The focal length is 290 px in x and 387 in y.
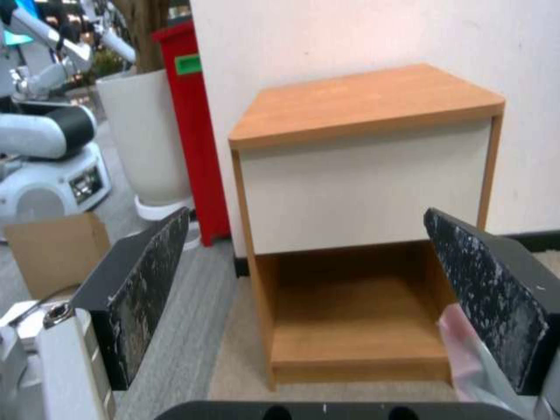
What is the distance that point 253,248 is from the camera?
1.628 feet

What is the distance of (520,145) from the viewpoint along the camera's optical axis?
71.6cm

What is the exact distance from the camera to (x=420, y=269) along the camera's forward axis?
2.387 feet

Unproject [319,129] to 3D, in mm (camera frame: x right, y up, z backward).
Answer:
(56, 84, -395)

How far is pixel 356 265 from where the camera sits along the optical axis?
30.51 inches

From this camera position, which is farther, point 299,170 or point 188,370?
point 188,370

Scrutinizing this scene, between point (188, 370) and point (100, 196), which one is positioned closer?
point (188, 370)

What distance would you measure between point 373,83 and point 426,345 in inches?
16.08

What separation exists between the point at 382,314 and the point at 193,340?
1.597ft

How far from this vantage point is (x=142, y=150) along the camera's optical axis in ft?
3.45

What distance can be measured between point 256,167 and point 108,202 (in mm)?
1417

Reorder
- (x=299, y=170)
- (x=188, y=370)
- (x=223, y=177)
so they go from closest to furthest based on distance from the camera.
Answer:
(x=299, y=170)
(x=188, y=370)
(x=223, y=177)

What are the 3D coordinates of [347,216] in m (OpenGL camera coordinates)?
(0.109, -0.008, -0.457)

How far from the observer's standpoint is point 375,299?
26.77 inches

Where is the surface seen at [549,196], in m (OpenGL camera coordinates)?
(0.725, 0.027, -0.756)

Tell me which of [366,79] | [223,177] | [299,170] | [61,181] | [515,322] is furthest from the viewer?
[61,181]

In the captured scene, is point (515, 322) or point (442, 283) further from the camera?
point (442, 283)

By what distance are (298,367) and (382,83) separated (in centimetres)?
45.9

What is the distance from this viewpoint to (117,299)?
74 mm

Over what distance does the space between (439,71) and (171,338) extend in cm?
79.7

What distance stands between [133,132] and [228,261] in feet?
1.62

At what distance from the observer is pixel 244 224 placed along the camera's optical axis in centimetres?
48.1

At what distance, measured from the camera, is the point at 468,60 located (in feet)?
2.16
